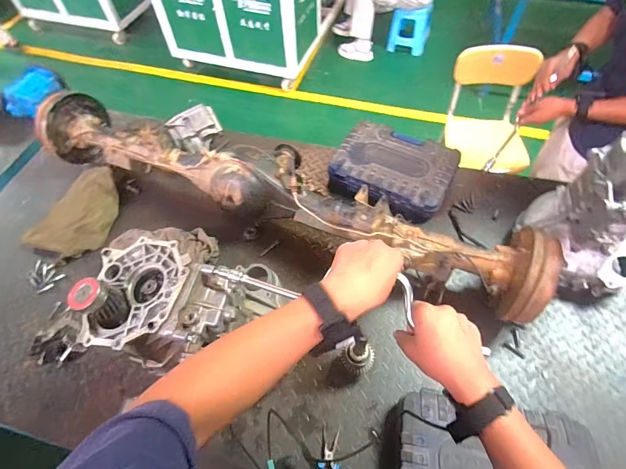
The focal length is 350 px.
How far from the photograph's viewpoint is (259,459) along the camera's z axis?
0.747 metres

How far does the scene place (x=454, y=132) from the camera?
1567 mm

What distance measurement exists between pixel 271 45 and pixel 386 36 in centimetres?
77.1

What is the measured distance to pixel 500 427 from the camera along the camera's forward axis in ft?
1.192

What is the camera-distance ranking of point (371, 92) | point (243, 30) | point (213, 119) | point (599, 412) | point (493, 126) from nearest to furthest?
1. point (599, 412)
2. point (213, 119)
3. point (493, 126)
4. point (243, 30)
5. point (371, 92)

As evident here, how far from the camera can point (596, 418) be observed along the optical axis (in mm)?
748

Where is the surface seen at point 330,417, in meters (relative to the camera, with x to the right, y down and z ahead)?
(0.040, 0.407, 0.779)

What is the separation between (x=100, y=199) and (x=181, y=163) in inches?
10.74

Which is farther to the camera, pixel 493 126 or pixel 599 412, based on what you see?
pixel 493 126

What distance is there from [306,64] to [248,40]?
1.173 ft

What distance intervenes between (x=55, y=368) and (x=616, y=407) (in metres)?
1.277

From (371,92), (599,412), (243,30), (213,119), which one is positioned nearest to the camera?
(599,412)

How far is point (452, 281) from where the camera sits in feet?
3.181

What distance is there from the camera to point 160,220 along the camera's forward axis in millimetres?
1077

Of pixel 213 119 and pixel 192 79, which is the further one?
pixel 192 79

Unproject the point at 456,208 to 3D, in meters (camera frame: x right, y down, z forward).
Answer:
(0.433, -0.078, 1.057)

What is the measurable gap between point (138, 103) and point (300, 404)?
83.87 inches

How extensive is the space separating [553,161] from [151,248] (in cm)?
123.8

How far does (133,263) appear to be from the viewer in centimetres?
59.9

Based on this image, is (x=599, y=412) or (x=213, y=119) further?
(x=213, y=119)

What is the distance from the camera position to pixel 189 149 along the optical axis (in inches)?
43.79

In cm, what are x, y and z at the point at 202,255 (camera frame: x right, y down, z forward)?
(-29.8, 5.7, 94.5)

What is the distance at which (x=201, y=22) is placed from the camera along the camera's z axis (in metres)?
1.962
